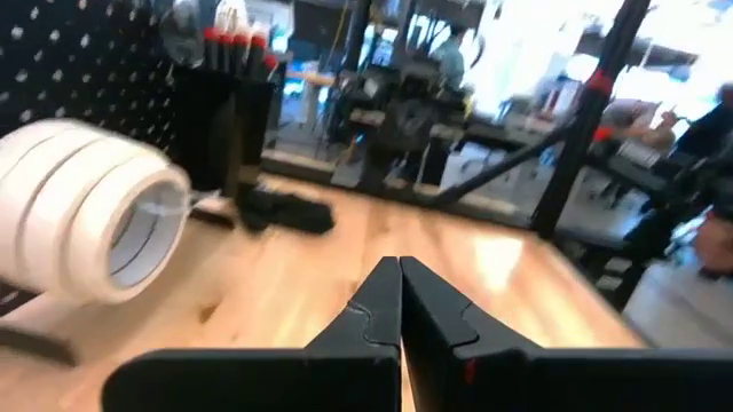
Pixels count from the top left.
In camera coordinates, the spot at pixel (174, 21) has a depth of 13.9 in.
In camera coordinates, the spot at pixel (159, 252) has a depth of 11.6 in.
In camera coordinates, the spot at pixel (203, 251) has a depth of 16.3 in.
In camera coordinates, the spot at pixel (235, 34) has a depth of 14.6 in.
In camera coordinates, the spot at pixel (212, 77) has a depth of 14.6 in.
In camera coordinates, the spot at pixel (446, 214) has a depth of 28.6 in.
